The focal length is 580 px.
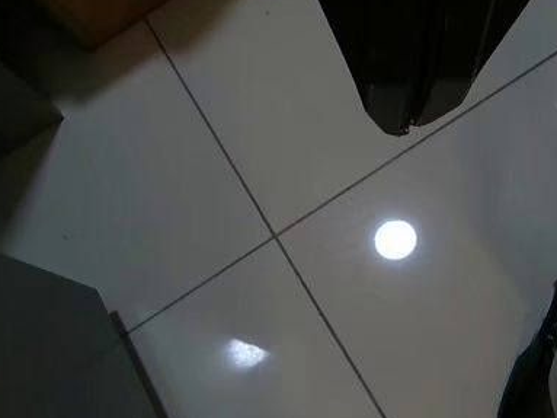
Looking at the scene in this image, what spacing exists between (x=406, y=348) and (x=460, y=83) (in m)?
0.563

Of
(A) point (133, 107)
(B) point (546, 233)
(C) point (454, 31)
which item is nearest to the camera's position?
(C) point (454, 31)

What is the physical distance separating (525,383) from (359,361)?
17.1 cm

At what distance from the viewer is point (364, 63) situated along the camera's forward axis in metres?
0.079

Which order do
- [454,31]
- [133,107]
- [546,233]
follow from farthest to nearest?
[133,107] > [546,233] > [454,31]

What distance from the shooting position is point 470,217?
0.626m

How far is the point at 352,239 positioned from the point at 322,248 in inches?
1.46

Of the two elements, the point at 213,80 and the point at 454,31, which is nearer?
the point at 454,31

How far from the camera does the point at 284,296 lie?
66.3 cm

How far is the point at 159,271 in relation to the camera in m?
0.714

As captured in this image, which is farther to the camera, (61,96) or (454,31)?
(61,96)

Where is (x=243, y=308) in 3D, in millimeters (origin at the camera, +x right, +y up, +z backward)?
(-38, -113, -673)

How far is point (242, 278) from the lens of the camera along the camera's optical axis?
27.03 inches

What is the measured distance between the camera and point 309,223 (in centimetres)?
68.5

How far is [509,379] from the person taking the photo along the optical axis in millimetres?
570

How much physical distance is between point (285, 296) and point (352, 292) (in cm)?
7.7

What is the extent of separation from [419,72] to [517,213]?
0.587m

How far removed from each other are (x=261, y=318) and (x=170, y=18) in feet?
1.575

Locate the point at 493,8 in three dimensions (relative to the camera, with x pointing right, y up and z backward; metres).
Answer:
(0.027, 0.025, -0.069)

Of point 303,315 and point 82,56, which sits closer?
point 303,315

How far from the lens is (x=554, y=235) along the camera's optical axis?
23.29 inches

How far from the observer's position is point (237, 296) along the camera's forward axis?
681mm

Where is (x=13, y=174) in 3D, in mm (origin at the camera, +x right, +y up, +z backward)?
(-374, 50, -873)
